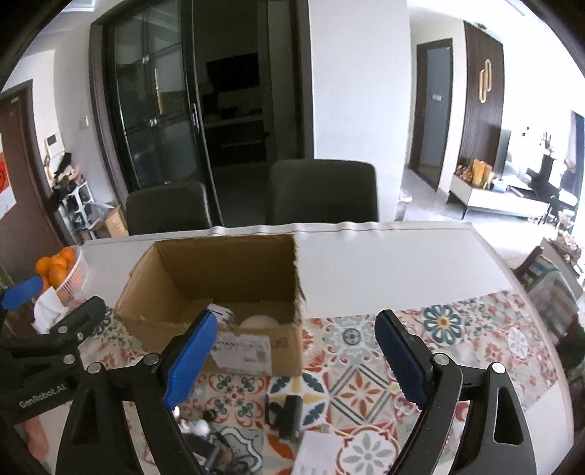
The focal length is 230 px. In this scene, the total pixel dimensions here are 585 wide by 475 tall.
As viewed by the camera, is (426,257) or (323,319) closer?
(323,319)

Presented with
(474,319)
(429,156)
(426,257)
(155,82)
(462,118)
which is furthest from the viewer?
(429,156)

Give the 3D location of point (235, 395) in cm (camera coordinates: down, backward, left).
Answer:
(20.8, -27.2, 8.8)

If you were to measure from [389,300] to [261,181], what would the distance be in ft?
8.36

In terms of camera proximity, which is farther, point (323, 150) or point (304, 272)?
point (323, 150)

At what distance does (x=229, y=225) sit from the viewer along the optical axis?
1.94 m

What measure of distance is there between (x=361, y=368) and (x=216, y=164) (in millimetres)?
3391

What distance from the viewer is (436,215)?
6.670 feet

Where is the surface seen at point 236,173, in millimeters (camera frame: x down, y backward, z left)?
(-1118, -2985, 845)

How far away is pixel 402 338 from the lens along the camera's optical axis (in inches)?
3.25

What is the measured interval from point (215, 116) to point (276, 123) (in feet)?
6.47

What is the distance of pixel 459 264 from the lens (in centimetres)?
44.9

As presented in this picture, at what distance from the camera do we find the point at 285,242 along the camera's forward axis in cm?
30.8

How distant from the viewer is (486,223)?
1834 mm

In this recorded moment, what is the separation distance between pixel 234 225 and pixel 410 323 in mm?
1791

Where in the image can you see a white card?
(316,453)

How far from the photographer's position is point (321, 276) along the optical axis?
1.486ft

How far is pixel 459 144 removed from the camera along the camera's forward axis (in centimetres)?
179.4
